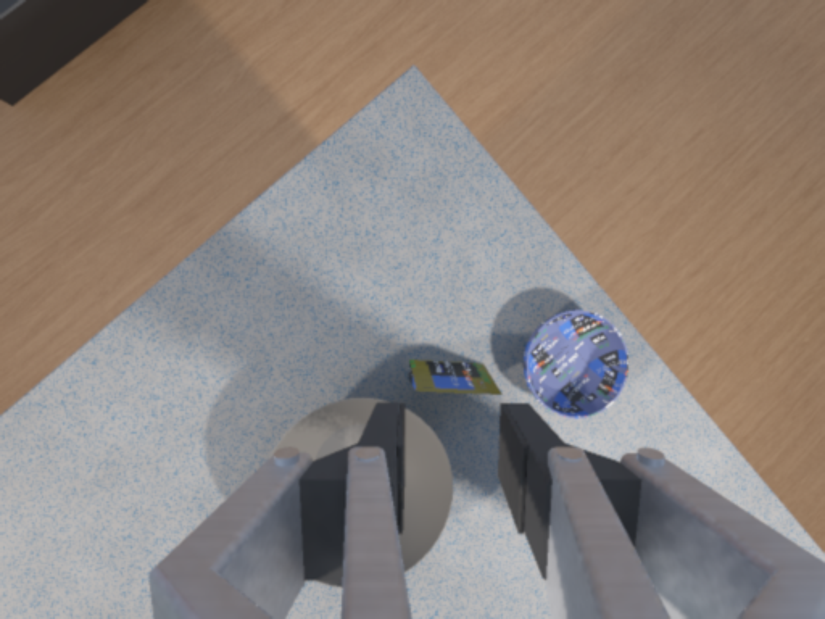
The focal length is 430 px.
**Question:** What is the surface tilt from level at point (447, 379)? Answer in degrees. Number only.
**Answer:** 73

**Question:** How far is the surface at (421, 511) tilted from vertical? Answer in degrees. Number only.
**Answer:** 36

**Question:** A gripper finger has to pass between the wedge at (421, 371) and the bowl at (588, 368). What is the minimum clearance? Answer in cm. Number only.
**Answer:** 3.6

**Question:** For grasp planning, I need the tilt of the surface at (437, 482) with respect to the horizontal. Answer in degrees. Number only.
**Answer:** 60

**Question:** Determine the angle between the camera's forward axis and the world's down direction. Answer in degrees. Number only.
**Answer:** 7

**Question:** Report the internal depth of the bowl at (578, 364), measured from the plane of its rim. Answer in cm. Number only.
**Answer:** 3.5

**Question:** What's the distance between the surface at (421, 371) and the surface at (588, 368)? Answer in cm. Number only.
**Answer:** 20.1

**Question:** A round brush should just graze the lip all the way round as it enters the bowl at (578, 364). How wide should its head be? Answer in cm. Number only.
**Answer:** 11.1

